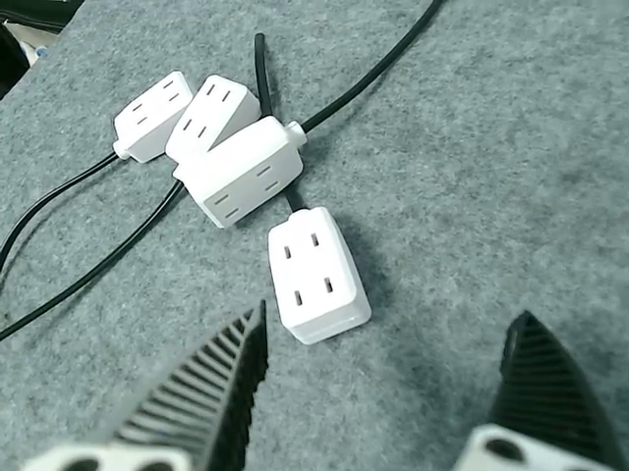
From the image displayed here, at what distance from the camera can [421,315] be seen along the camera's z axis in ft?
0.516

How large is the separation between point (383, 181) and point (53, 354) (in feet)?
0.559

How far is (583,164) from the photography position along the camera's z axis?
0.518 ft

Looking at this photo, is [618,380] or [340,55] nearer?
[618,380]

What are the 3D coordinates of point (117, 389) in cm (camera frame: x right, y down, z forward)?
(-7.9, 6.5, 18.8)

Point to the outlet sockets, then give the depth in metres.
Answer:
(316,273), 0.154 metres

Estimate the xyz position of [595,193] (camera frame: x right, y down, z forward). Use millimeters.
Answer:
(100, -14, 153)

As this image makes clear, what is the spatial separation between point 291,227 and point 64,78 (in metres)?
0.241

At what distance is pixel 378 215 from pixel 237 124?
82mm

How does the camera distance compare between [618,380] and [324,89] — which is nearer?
[618,380]

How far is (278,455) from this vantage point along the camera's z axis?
155mm

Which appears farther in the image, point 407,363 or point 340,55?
point 340,55

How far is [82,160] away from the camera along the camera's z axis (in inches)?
10.53

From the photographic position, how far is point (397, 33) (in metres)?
0.219

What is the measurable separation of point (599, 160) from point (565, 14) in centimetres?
7.0

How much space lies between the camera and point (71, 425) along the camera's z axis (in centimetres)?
18.8

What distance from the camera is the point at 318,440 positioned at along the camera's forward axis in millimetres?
153

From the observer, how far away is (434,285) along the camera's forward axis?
16.0 centimetres
